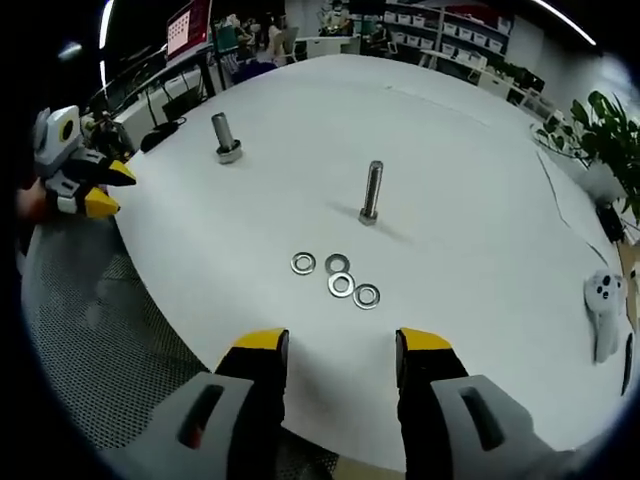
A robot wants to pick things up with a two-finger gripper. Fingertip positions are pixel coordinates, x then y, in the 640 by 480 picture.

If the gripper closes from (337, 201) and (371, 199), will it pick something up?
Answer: No

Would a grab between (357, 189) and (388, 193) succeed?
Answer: Yes

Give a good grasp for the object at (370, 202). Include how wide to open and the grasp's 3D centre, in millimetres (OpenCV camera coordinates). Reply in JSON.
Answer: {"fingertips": [[356, 194], [388, 195]], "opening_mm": 25, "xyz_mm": [32, -36, 164]}

